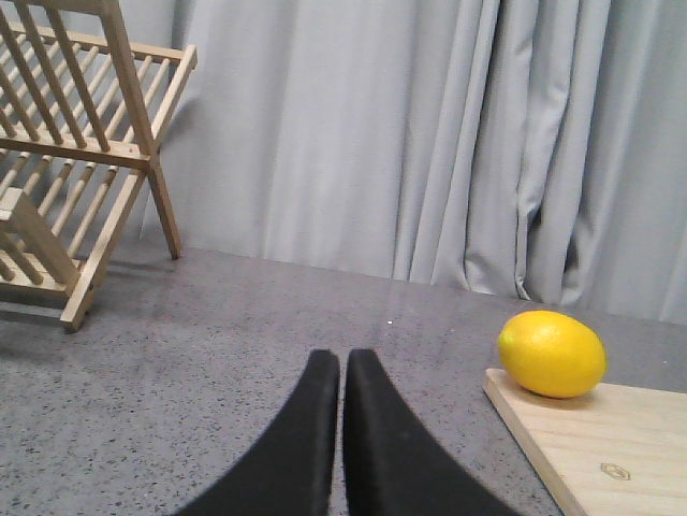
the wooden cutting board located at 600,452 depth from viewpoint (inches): 14
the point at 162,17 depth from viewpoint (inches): 29
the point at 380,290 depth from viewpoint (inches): 28
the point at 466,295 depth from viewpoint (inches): 30
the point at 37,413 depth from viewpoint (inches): 13
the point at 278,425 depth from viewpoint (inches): 3
